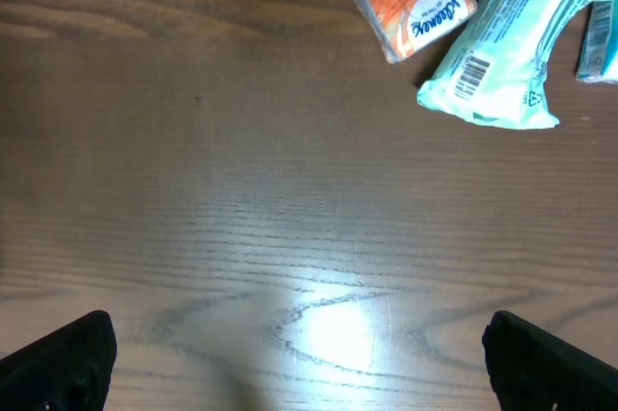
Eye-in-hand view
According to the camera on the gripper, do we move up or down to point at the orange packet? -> up
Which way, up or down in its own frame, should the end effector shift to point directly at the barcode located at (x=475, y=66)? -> up
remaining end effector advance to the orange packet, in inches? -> 6.3
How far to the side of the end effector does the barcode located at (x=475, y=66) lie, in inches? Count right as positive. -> 4.0
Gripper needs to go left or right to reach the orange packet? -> right
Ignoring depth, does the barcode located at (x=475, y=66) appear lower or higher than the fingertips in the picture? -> higher
